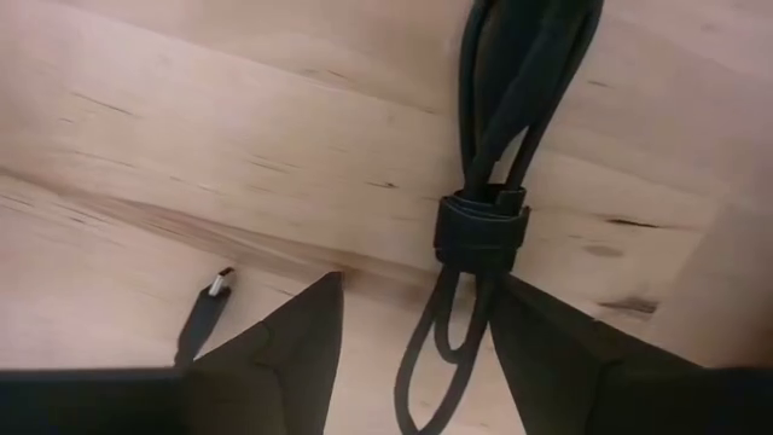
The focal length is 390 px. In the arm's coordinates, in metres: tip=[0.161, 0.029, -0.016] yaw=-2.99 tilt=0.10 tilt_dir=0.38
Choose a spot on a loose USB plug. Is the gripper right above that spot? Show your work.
Loose USB plug: pixel (214, 286)
Going straight down, the gripper lands at: (420, 286)
Error right in the picture ≈ -0.057 m
Error up in the picture ≈ 0.000 m
Picture right, in the arm's axes = (cos(yaw), sin(yaw)) = (cos(-2.99), sin(-2.99)) = (-0.989, -0.151)
Picture up, in the arm's axes = (-sin(yaw), cos(yaw)) = (0.151, -0.989)
Move = error right × picture right + error up × picture up = -0.057 × (-0.989, -0.151) + 0.000 × (0.151, -0.989) = (0.056, 0.009) m
Target = tip + move = (0.161, 0.029) + (0.056, 0.009) = (0.217, 0.038) m
Length of the move = √(0.056² + 0.009²) = 0.057 m
Lined up (within 0.02 m)? 0.057 ≥ 0.02, so no
